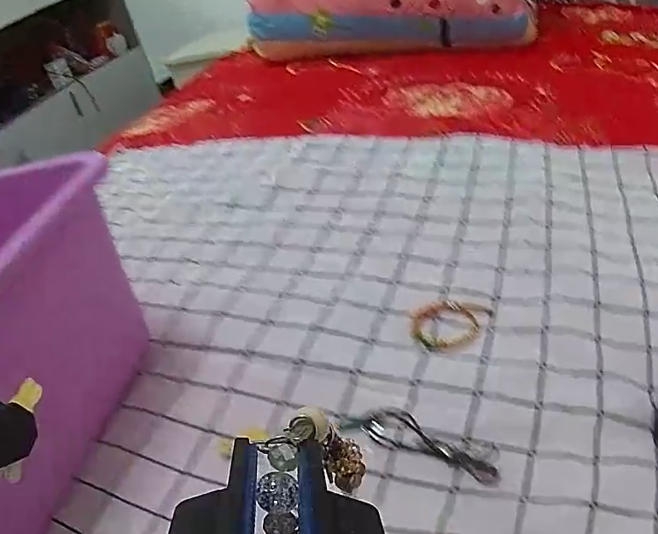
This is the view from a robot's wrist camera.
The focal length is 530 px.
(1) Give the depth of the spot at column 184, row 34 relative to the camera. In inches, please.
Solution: 87.5in
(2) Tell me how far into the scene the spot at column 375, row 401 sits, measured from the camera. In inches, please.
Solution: 14.9in
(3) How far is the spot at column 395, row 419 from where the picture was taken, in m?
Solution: 0.363m
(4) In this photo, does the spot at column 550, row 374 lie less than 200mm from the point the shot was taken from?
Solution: no
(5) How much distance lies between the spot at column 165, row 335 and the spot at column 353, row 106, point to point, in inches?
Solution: 22.9in
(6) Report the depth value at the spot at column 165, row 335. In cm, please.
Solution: 47.2cm
